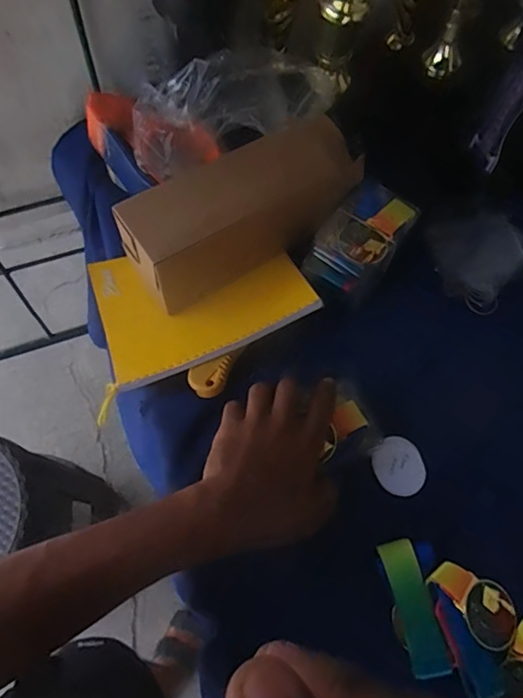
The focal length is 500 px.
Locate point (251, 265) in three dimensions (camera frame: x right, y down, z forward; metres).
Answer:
(-0.010, -0.087, 0.521)

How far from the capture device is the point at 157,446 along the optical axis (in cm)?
47.0

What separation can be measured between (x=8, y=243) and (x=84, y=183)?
0.944ft

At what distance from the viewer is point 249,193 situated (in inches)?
18.03

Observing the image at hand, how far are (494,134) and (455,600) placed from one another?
452mm

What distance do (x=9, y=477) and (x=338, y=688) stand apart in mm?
642

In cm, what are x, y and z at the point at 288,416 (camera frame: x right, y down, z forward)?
(2.1, 5.5, 40.7)

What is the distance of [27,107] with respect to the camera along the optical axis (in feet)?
1.979

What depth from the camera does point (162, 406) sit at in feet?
1.535

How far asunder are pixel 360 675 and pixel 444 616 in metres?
0.078

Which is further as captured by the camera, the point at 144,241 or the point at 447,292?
the point at 447,292

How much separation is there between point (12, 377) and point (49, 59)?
1.083m

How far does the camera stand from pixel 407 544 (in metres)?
0.417

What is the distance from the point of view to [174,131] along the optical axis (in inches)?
17.19

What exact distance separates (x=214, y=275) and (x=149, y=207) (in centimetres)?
8.8

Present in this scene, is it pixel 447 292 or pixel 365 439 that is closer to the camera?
pixel 365 439

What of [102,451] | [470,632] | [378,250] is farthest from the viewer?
[102,451]

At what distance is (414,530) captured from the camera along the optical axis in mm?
426

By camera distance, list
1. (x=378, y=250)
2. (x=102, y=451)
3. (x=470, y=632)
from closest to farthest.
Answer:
(x=470, y=632) → (x=378, y=250) → (x=102, y=451)

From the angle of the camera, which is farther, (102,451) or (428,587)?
(102,451)

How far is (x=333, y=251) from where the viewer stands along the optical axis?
494mm

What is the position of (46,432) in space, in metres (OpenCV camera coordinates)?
(-0.609, 0.237, 1.420)

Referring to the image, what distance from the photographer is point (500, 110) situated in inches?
20.08
